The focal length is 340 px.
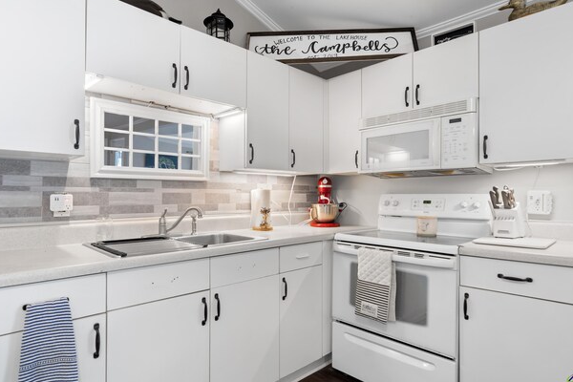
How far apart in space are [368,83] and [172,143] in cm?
153

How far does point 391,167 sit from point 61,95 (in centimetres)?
200

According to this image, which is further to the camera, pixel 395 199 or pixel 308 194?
pixel 308 194

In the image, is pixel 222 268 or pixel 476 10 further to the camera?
pixel 476 10

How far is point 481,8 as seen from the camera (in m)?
2.36

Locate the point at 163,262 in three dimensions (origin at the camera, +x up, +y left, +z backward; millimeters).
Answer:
(-317, 547, -1502)

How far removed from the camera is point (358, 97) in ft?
8.83

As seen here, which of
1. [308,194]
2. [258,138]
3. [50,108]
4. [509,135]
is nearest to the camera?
[50,108]

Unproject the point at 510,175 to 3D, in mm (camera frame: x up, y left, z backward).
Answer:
(103, -1463, -2240)

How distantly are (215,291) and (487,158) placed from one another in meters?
1.75

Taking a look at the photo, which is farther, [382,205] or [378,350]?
[382,205]

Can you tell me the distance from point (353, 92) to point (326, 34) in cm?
51

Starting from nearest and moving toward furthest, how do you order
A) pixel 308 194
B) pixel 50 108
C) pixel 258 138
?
pixel 50 108 → pixel 258 138 → pixel 308 194

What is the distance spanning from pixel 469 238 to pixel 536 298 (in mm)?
664

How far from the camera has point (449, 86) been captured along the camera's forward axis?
2197 millimetres

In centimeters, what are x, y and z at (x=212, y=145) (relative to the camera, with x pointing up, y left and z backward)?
(33, 54, -247)

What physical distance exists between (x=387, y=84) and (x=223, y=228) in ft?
5.24

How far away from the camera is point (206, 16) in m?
2.50

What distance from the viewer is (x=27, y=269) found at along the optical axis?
119 cm

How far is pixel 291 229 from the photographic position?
2624 millimetres

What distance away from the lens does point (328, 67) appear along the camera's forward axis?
10.7 feet

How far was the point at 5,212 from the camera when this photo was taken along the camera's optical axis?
1611 millimetres

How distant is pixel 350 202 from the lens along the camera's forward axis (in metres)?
3.14
